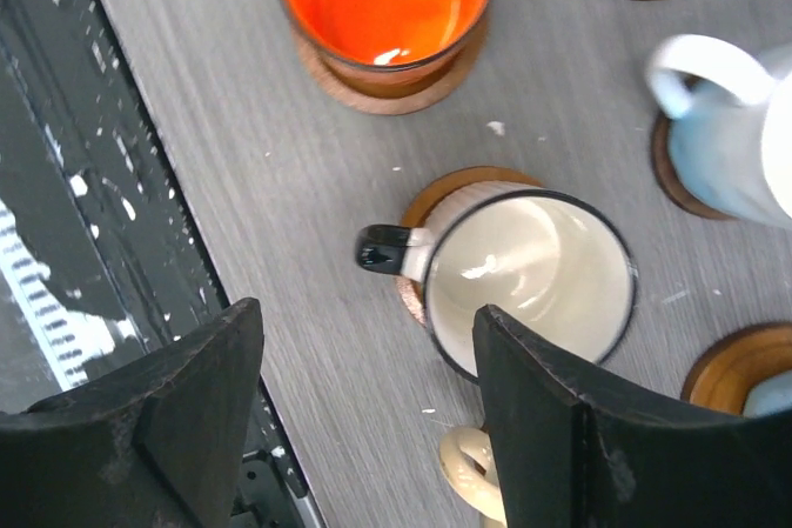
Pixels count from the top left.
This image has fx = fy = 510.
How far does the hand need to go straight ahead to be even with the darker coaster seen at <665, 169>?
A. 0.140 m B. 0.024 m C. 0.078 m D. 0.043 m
A
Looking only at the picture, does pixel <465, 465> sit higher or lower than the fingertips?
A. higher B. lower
B
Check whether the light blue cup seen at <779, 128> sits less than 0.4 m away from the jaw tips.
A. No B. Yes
B
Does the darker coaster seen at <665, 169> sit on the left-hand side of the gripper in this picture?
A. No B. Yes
A
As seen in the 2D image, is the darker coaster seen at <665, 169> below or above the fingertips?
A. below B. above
B
